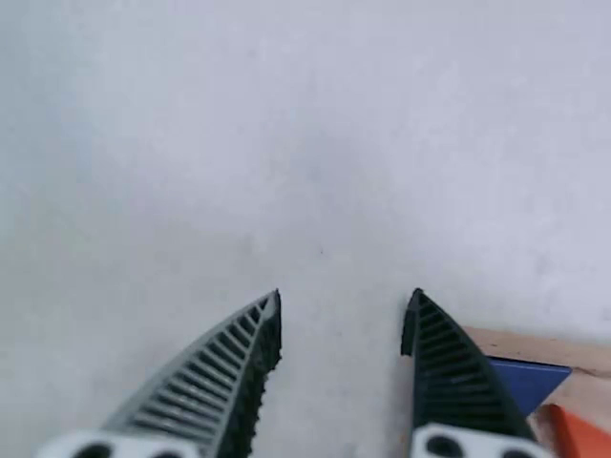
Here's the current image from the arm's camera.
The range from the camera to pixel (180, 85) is 18.1 cm.
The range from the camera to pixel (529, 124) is 18.5 cm.
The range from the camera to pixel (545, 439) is 16.4 cm.
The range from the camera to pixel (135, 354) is 16.7 cm.
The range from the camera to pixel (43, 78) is 18.0 cm.
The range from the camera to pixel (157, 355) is 16.7 cm.
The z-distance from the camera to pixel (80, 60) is 18.2 cm.
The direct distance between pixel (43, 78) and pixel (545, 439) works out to 24.7 cm.
